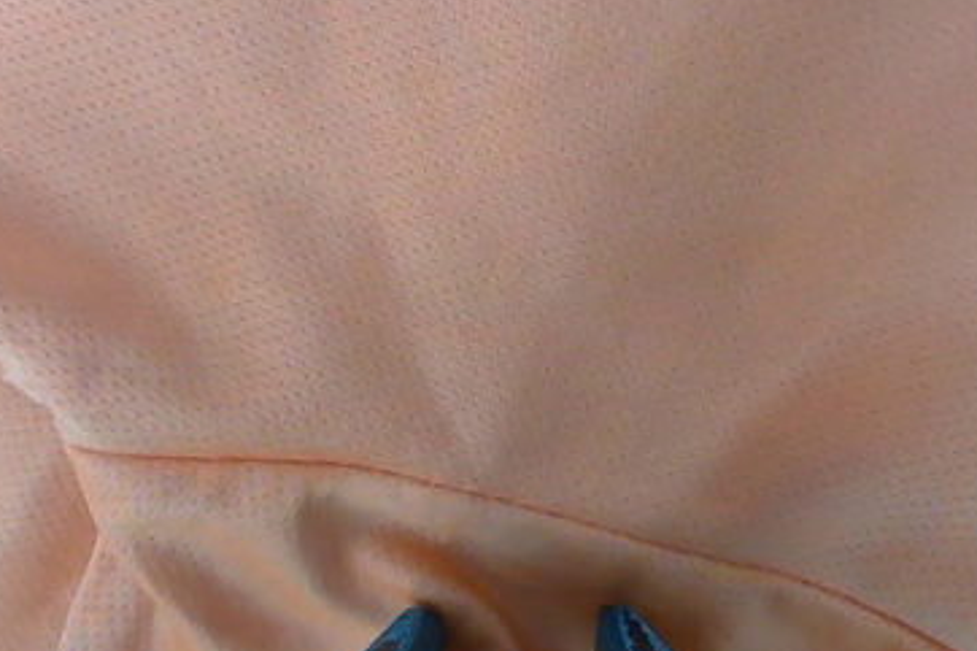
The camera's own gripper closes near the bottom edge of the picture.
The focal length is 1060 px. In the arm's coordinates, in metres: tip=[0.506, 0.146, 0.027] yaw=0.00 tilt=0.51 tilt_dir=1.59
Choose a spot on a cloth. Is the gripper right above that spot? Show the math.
Cloth: pixel (821, 247)
Spot straight below the gripper: (516, 610)
Error right in the picture ≈ 0.038 m
Error up in the picture ≈ 0.052 m
Picture right, in the arm's axes = (cos(yaw), sin(yaw)) = (cos(0.00), sin(0.00)) = (1.000, 0.000)
Picture up, in the arm's axes = (-sin(yaw), cos(yaw)) = (0.000, 1.000)
Move = error right × picture right + error up × picture up = 0.038 × (1.000, 0.000) + 0.052 × (0.000, 1.000) = (0.038, 0.052) m
Goal = tip + move = (0.506, 0.146) + (0.038, 0.052) = (0.544, 0.198) m
Distance to move = √(0.038² + 0.052²) = 0.064 m
Lined up (within 0.02 m)? 0.064 ≥ 0.02, so no
